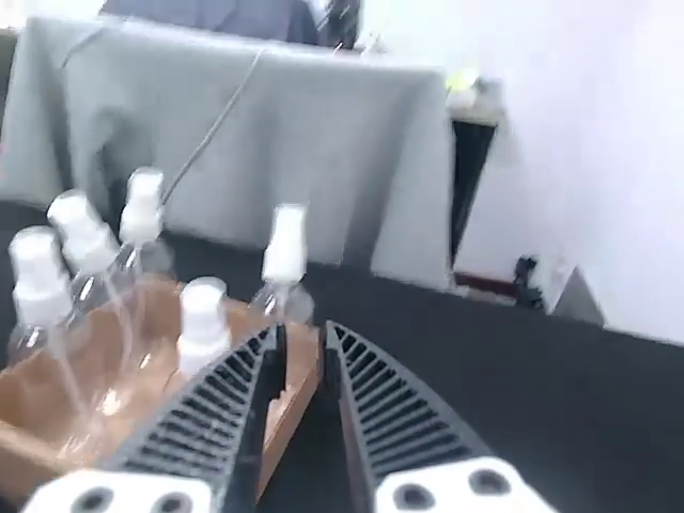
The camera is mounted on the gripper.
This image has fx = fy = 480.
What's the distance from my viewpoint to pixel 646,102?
The camera is separated from pixel 646,102 by 101.5cm.
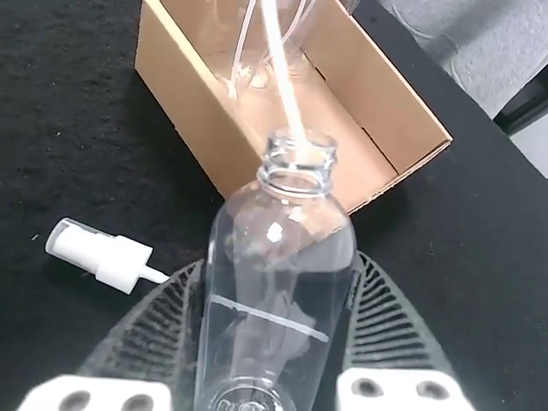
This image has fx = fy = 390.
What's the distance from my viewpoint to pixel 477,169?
The camera is separated from pixel 477,169 by 34.2cm.
